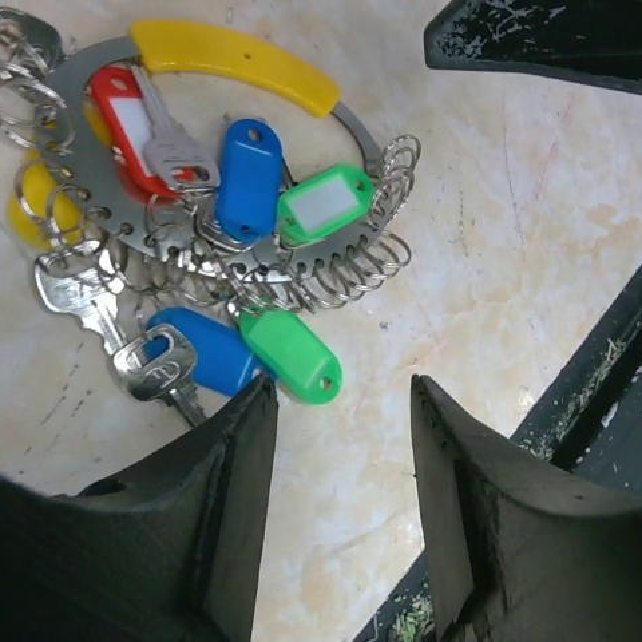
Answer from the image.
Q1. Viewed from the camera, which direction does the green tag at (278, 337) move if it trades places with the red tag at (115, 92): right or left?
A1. left

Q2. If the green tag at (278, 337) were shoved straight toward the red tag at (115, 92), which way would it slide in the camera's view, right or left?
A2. left

